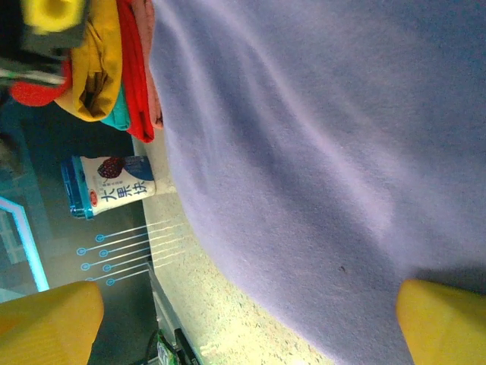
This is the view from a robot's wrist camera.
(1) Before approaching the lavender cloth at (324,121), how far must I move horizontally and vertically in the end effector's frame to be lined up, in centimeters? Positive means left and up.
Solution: (-3.1, 4.2)
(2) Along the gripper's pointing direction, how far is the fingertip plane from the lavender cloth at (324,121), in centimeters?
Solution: 5.3
